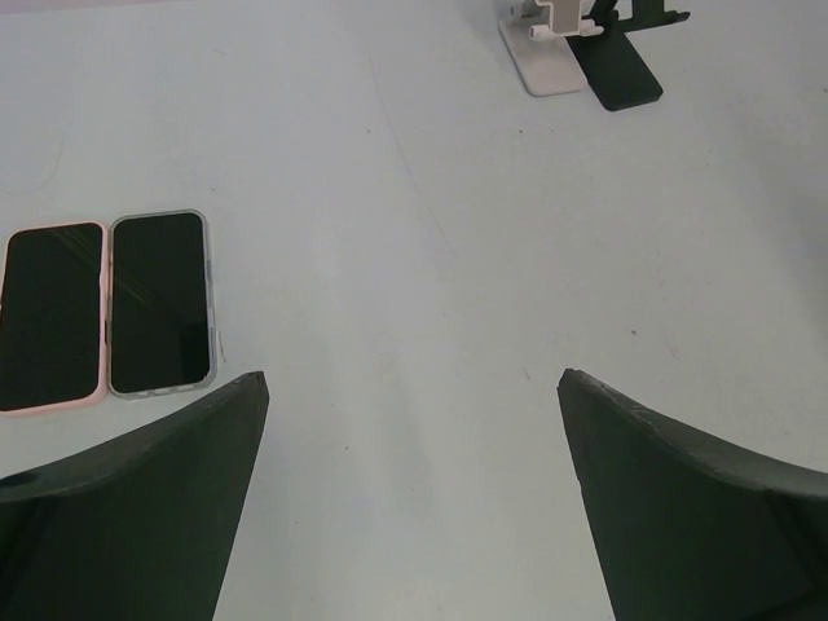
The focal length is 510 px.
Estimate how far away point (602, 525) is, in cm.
11.6
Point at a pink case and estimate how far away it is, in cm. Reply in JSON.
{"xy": [98, 393], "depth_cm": 35.6}
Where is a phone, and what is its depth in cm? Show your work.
Location: (162, 349)
Opposite edges: (110, 306), (211, 301)
Size in the image = sqrt((211 - 110)^2 + (306 - 301)^2) = 101 px
Physical size ≈ 7.4 cm
Distance = focal length * physical size / size in the image = 510 * 7.4 / 101 = 37.4 cm
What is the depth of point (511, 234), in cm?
45.2
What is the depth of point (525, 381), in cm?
40.3
